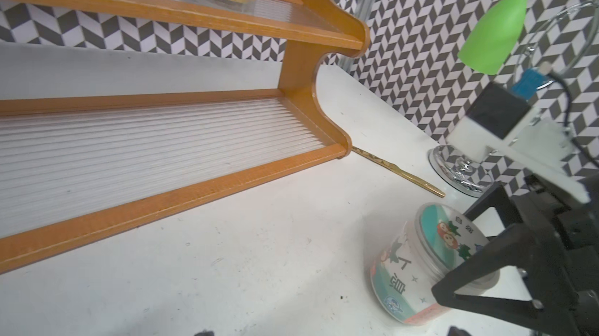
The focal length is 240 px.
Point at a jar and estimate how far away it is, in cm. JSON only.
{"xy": [411, 267], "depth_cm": 20.8}
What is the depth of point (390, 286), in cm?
22.9
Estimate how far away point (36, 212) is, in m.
0.205
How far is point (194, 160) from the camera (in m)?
0.304
